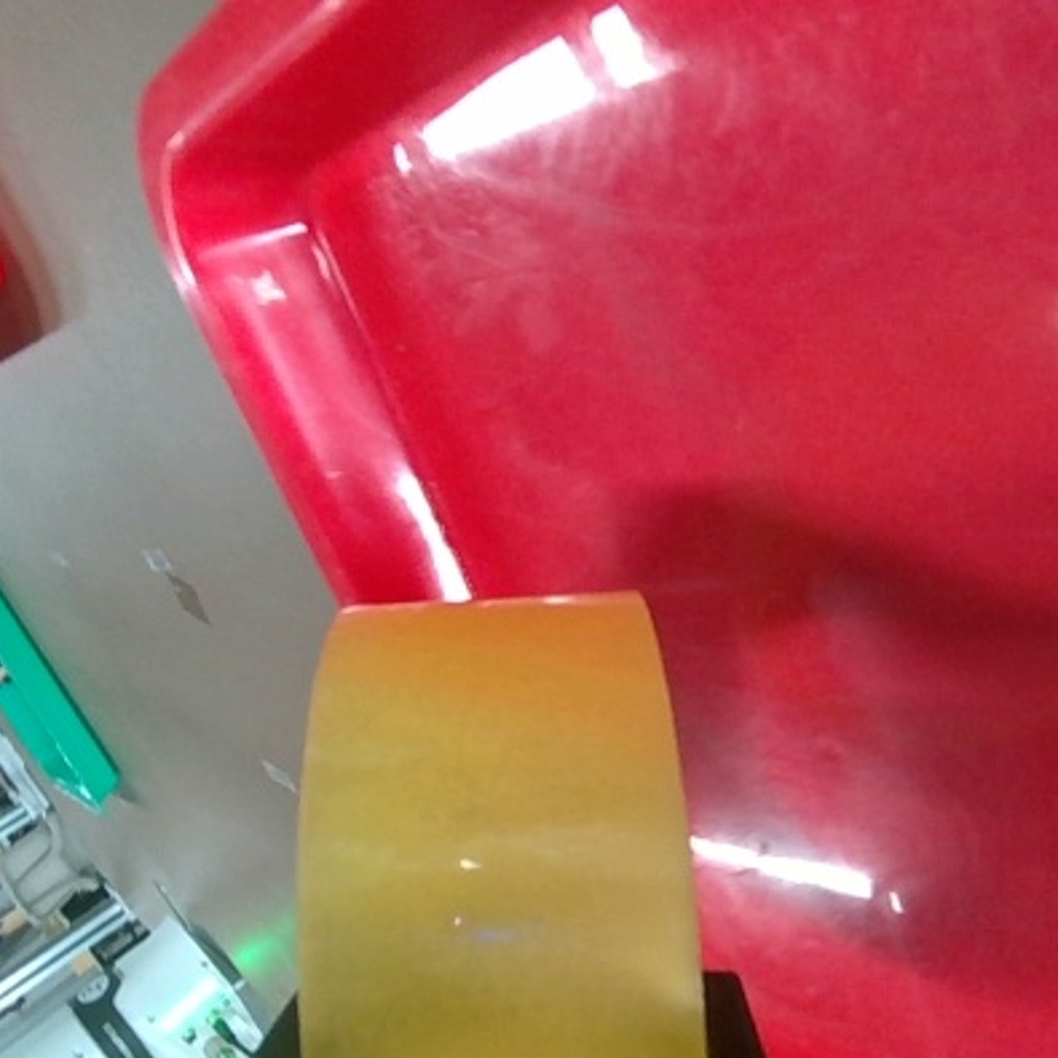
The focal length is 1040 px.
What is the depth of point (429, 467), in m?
0.269
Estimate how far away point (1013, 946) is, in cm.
20.6
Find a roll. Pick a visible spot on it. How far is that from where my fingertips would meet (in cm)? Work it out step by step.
Where the fingertips would meet: pixel (533, 1024), depth ≈ 16.4 cm
Roll: pixel (504, 922), depth ≈ 12.5 cm
Ahead = object depth − fingertip depth = 12.5 − 16.4 = -3.9 cm
Right of the fingertips ≈ -0.1 cm
Down from the fingertips ≈ -2.6 cm
Distance = √(ahead² + right² + down²) = √((-3.9)² + (-0.1)² + (-2.6)²) = 4.7 cm
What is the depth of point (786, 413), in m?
0.176
